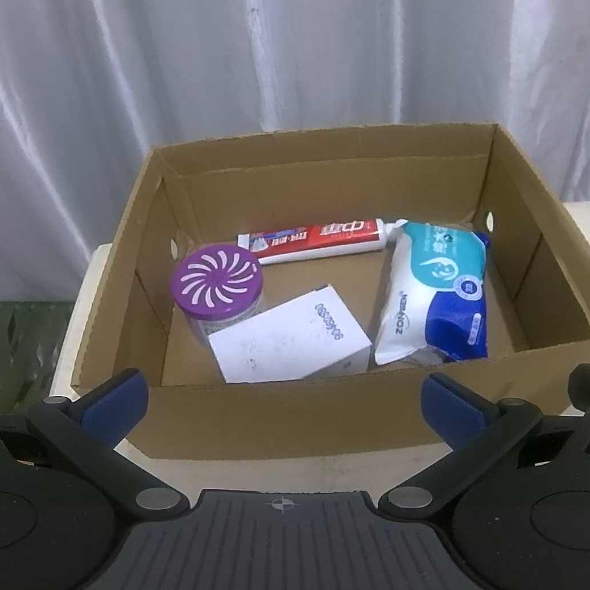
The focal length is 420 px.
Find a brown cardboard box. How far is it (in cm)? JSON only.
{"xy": [556, 312], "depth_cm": 25.1}
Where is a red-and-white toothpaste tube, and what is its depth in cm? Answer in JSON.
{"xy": [345, 238], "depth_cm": 36.2}
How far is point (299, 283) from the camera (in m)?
0.35
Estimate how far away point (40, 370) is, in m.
0.64
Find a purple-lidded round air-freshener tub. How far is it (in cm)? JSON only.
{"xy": [218, 284], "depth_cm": 29.6}
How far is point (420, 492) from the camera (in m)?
0.06
